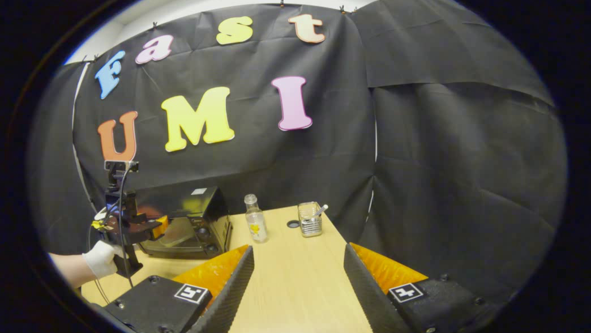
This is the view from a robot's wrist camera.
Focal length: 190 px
[request] Estimate how far from the lens the table near (x=294, y=310) is.
[reply] approximately 0.293m
[request] What's the depth to the spot at (x=401, y=243)?
[reply] approximately 0.792m
[request] Give a pixel on a bottle, and its distance along the optical axis in m.
[reply] (x=255, y=219), 0.548m
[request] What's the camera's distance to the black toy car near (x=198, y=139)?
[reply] I can't find the black toy car in this picture.
[request] At what distance from the camera does the oven appear?
[reply] approximately 0.423m
